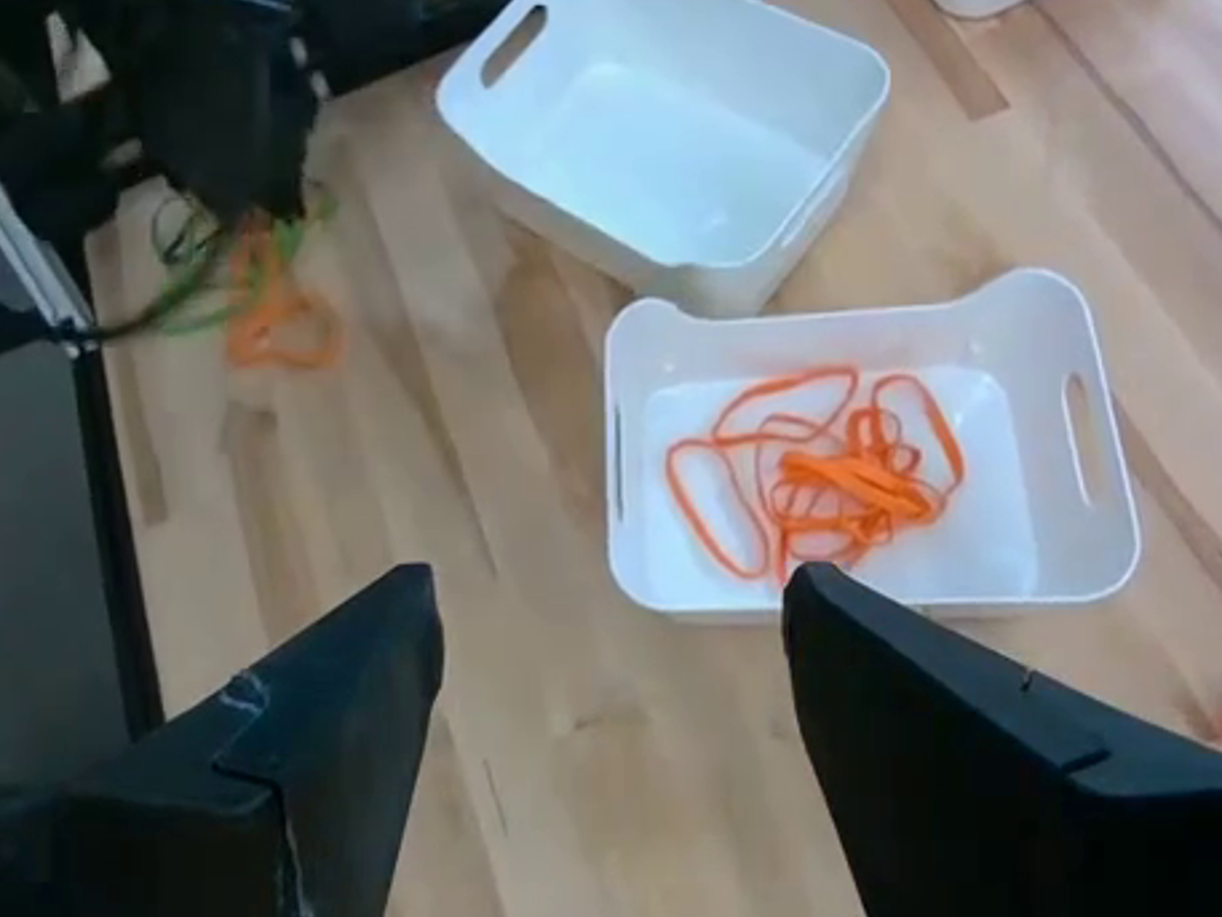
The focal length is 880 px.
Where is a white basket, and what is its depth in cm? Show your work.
Pixel: (669, 126)
Edge pixels: (471, 47), (837, 204)
Size in pixels = sqrt((837 - 471)**2 + (204 - 47)**2) = 398 px
Actual size ~ 21.7 cm
Distance = focal length * actual size / size in pixels = 880 * 21.7 / 398 = 48.0 cm
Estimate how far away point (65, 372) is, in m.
0.533
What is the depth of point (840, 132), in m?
0.467
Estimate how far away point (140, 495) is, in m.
0.491
